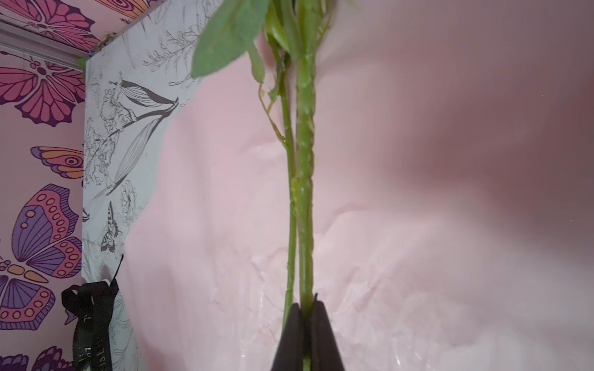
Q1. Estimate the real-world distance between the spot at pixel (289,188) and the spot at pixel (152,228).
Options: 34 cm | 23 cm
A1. 23 cm

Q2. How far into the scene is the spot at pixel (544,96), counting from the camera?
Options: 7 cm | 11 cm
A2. 11 cm

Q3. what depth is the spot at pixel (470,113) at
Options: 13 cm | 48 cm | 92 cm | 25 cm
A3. 13 cm

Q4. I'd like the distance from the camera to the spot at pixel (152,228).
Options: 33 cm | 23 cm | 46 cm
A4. 33 cm

